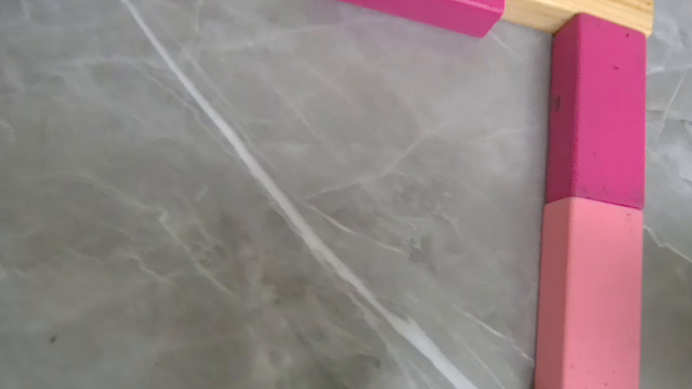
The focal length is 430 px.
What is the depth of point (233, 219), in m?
0.124
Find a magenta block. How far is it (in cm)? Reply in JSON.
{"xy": [596, 144], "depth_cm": 14.2}
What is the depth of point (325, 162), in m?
0.132
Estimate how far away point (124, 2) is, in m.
0.122
